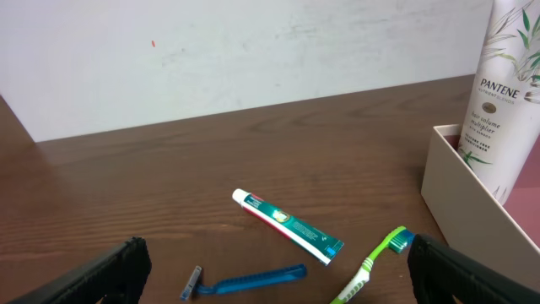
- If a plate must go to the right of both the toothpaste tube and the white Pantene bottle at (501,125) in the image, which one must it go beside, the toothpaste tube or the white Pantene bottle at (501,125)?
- The white Pantene bottle
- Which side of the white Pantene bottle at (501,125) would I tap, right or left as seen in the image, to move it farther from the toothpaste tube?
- Left
